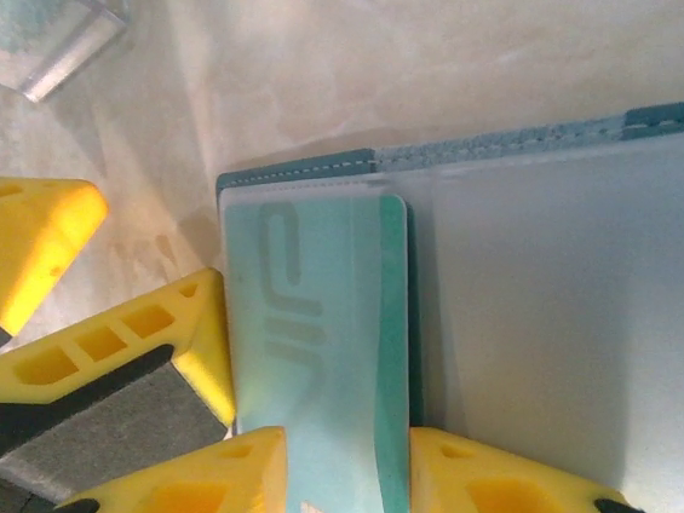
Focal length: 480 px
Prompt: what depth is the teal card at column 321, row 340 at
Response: The camera is 9.5 centimeters from the teal card at column 321, row 340.

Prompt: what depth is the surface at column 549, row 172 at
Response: The camera is 7.4 centimeters from the surface at column 549, row 172.

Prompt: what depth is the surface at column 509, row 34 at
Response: The camera is 7.8 centimeters from the surface at column 509, row 34.

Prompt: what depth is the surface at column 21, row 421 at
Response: The camera is 8.5 centimeters from the surface at column 21, row 421.

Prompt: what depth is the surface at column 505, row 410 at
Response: The camera is 8.1 centimeters from the surface at column 505, row 410.

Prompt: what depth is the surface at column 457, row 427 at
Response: The camera is 8.8 centimeters from the surface at column 457, row 427.

